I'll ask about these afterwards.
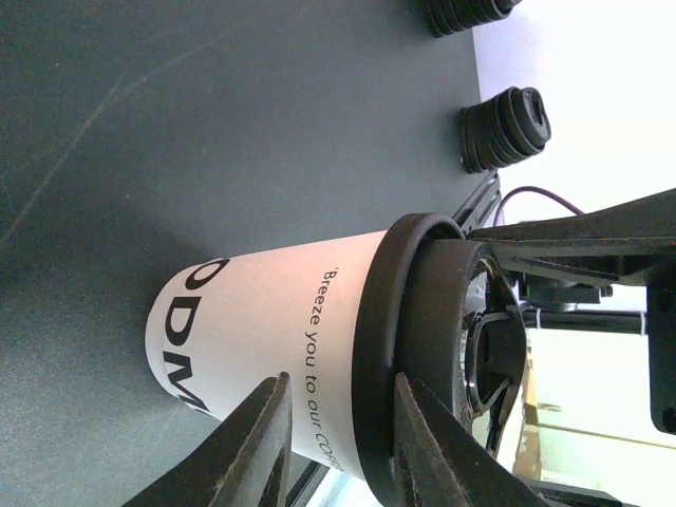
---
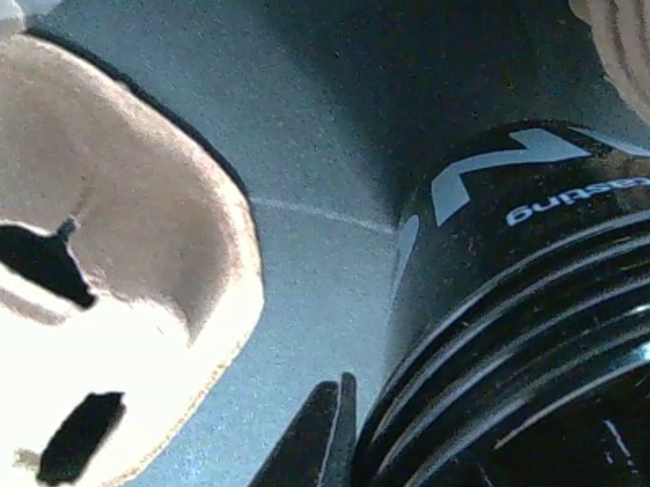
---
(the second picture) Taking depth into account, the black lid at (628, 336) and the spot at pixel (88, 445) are 10.6 cm apart.
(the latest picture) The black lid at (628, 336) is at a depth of 6.3 cm.
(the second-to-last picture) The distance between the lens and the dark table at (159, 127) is 16.9 cm.
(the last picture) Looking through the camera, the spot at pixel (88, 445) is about 13.0 cm away.
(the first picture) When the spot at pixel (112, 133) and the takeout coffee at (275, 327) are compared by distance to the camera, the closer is the takeout coffee at (275, 327).
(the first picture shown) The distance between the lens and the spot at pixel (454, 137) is 50.9 cm.
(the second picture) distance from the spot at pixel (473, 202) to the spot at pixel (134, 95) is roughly 8.3 cm
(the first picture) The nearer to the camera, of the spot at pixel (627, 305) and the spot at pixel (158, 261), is the spot at pixel (158, 261).
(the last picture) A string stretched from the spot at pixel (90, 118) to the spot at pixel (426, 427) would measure 10.6 cm.
